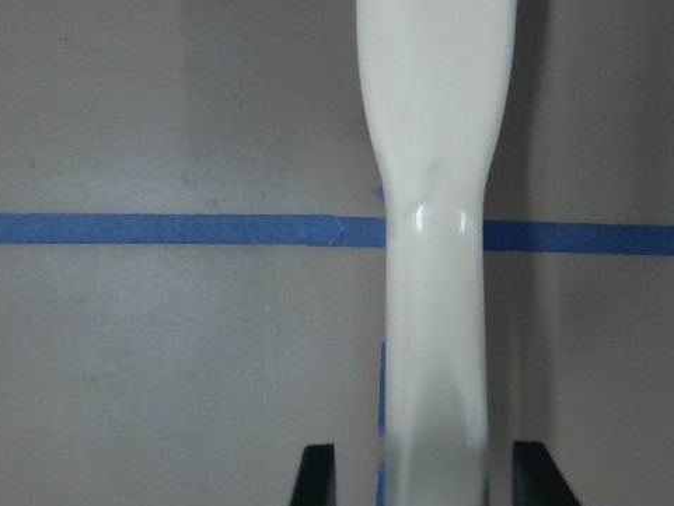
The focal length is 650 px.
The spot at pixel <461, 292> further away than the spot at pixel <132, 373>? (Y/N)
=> N.
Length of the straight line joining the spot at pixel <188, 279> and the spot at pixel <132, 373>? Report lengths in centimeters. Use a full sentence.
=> The estimated distance from the spot at pixel <132, 373> to the spot at pixel <188, 279> is 3.8 cm.
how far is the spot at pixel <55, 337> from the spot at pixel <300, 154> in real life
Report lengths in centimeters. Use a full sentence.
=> A straight line from the spot at pixel <300, 154> to the spot at pixel <55, 337> would be 10.4 cm long.
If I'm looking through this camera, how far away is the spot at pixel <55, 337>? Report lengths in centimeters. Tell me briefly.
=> The spot at pixel <55, 337> sits 22.6 cm from the camera.
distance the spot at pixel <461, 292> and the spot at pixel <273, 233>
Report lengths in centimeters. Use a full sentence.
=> The 3D distance between the spot at pixel <461, 292> and the spot at pixel <273, 233> comes to 8.4 cm.
